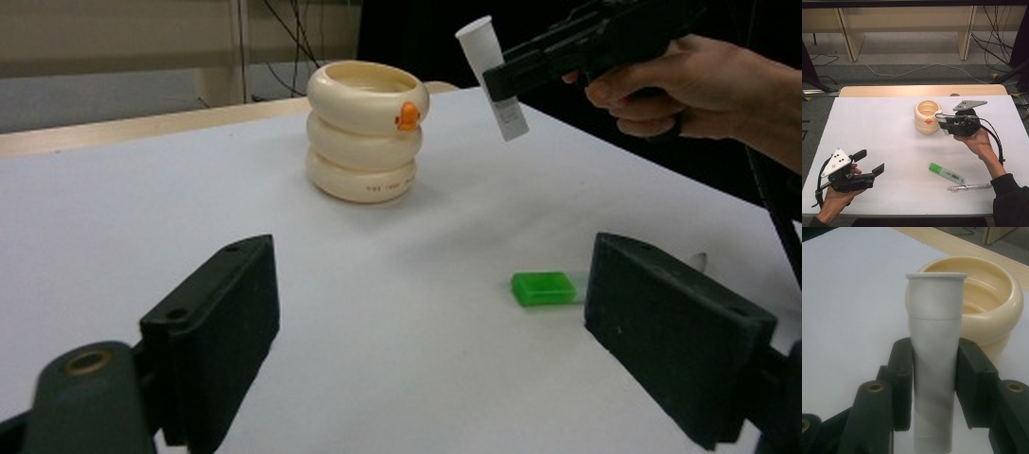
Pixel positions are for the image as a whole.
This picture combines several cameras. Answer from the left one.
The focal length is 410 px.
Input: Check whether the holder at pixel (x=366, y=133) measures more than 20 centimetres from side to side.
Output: nope
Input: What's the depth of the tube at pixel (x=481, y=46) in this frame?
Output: About 28.3 centimetres from the camera.
